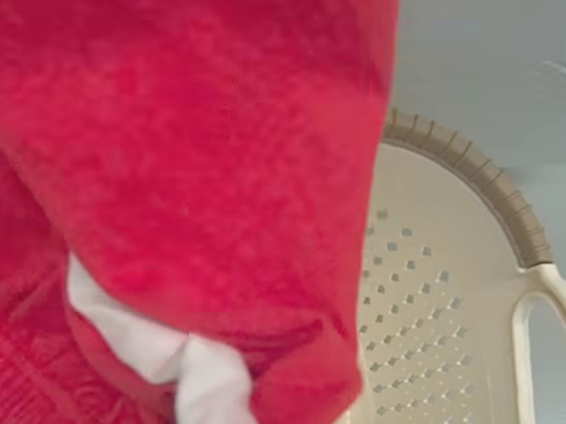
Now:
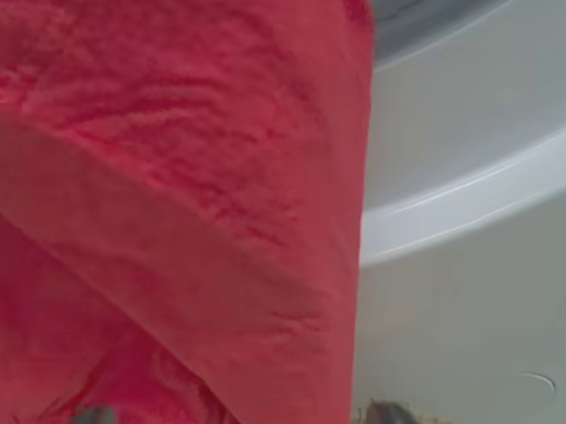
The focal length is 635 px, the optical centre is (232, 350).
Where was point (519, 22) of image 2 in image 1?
out of view
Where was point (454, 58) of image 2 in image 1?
out of view
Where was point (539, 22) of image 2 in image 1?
out of view
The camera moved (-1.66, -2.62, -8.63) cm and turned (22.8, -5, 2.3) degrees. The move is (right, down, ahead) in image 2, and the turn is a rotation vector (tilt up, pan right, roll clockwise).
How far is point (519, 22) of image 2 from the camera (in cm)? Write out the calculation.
Same point in image 1: out of view, so can't triangulate
Depth: about 18.9 cm
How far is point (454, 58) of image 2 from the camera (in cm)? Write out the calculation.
Same point in image 1: out of view, so can't triangulate
Depth: about 19.7 cm
